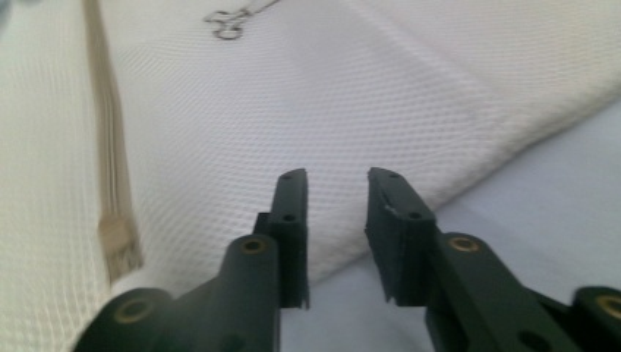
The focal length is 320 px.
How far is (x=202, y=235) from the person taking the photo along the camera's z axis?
0.469 ft

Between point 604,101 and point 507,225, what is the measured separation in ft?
0.281

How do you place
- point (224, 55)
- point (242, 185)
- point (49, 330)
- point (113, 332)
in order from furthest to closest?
point (224, 55), point (242, 185), point (49, 330), point (113, 332)

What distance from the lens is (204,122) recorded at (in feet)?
0.645

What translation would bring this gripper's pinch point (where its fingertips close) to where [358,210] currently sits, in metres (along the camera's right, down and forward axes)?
(0.011, 0.008, 0.017)

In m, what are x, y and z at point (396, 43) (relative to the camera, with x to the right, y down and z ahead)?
(0.054, -0.083, 0.199)

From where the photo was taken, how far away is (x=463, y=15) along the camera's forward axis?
0.673 ft

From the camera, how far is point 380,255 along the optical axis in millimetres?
91

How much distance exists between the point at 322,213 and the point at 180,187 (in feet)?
0.270

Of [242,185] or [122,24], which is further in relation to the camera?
[122,24]

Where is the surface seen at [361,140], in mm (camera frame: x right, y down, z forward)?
(27, -19, 167)

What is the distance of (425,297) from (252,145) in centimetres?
12.8

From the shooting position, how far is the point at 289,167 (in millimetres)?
165

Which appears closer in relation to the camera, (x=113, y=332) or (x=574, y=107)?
(x=113, y=332)

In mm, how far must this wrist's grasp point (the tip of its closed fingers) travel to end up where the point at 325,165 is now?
51

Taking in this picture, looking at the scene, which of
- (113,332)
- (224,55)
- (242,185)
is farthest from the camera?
(224,55)

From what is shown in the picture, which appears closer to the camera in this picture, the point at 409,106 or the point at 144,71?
the point at 409,106

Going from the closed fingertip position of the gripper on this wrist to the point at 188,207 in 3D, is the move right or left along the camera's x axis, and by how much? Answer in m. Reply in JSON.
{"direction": "left", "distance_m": 0.070}

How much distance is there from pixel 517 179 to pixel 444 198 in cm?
3.0

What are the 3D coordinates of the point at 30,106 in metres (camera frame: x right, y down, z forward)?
(-0.214, -0.053, 0.242)

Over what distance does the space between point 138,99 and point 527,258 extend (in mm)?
240

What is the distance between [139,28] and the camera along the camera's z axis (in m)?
0.276

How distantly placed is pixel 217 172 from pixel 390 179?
0.107m

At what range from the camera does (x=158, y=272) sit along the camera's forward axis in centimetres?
13.2

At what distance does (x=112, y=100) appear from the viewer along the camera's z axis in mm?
224

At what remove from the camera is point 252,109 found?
19.7cm

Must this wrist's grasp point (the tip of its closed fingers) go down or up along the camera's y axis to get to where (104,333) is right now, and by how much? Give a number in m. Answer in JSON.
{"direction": "down", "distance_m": 0.020}
